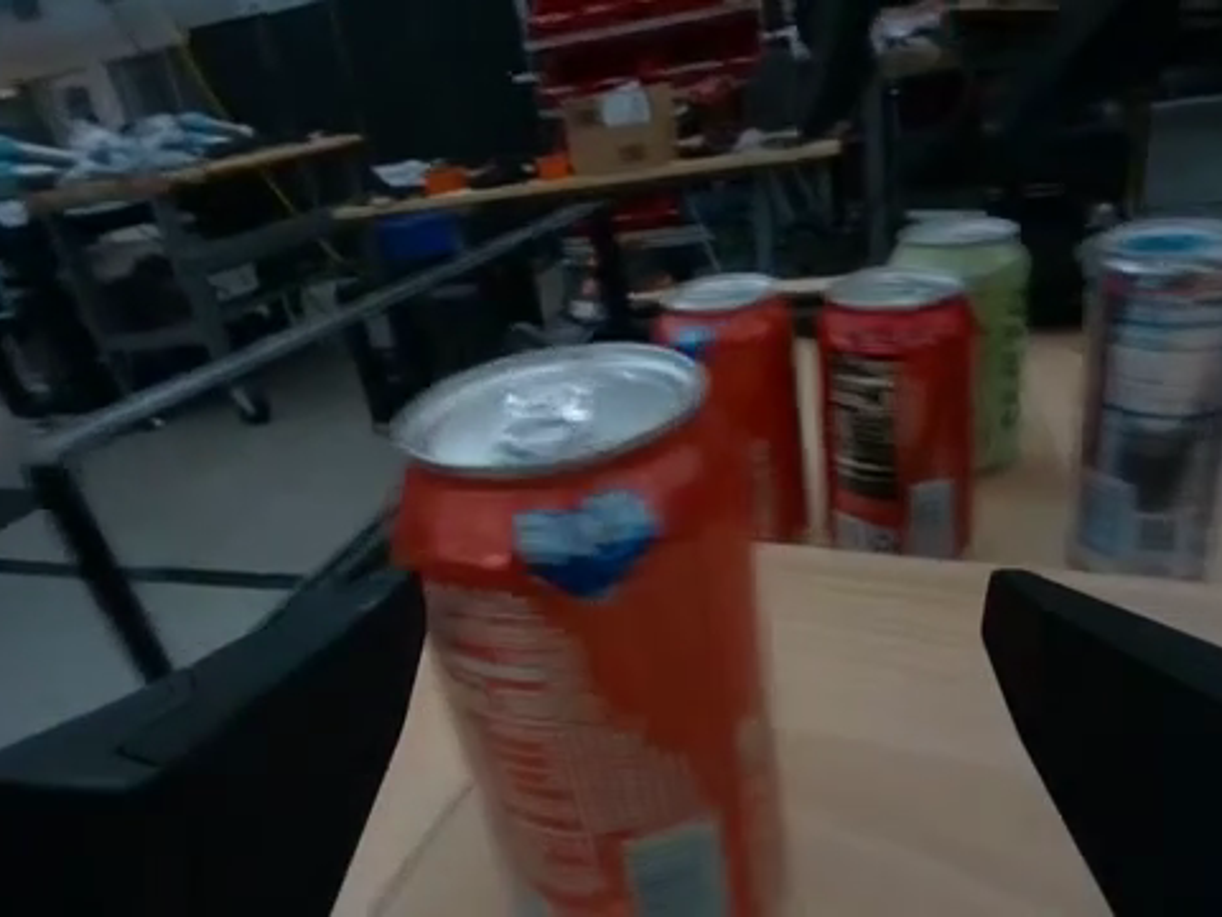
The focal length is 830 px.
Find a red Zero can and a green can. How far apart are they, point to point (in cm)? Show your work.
Red Zero can: pixel (897, 317), depth ≈ 31.5 cm
Green can: pixel (971, 245), depth ≈ 38.5 cm
Gap across the image ≈ 7.4 cm
Depth gap = 38.5 - 31.5 = 7.0 cm
Distance = √(gap across the image² + depth gap²) = √(7.4² + 7.0²) = 10.2 cm
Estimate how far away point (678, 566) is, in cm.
14.1
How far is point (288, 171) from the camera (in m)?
3.577
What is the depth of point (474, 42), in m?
3.482
